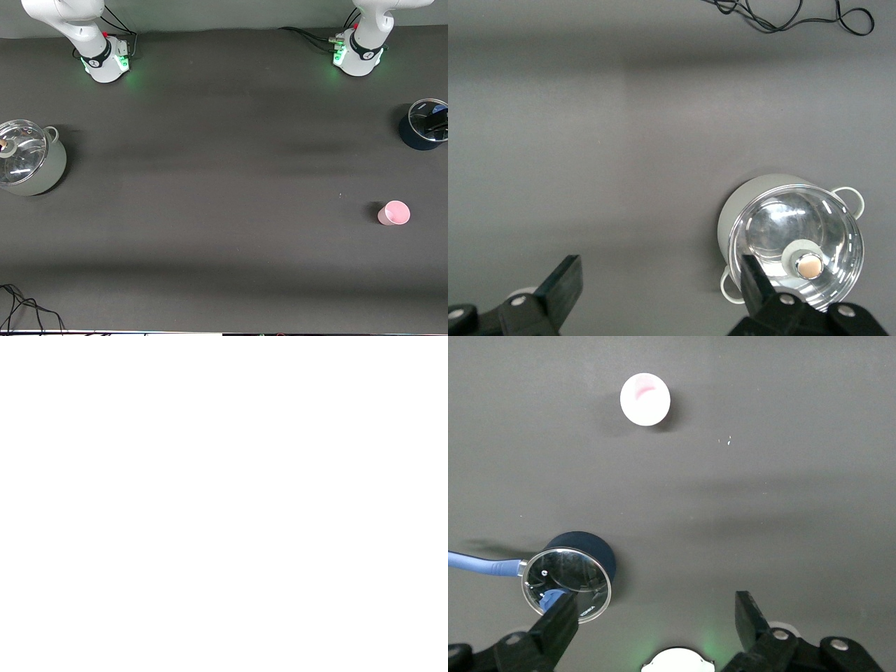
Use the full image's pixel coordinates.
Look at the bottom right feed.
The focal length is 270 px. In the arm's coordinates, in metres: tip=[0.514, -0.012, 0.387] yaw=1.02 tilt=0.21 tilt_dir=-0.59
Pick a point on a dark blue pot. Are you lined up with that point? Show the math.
Dark blue pot: pixel (587, 549)
Going straight down, the gripper lands at: (670, 480)
Offset right in the picture ≈ -0.159 m
Offset up in the picture ≈ -0.118 m
Picture right, in the arm's axes = (cos(yaw), sin(yaw)) = (cos(1.02), sin(1.02)) = (0.523, 0.852)
Picture up, in the arm's axes = (-sin(yaw), cos(yaw)) = (-0.852, 0.523)
Move = offset right · picture right + offset up · picture up = -0.159 · (0.523, 0.852) + (-0.118) · (-0.852, 0.523) = (0.017, -0.197) m
New position = tip + move = (0.514, -0.012) + (0.017, -0.197) = (0.531, -0.209) m
Distance to move = √(0.017² + (-0.197)²) = 0.198 m
Lined up (within 0.02 m)? 0.198 ≥ 0.02, so no
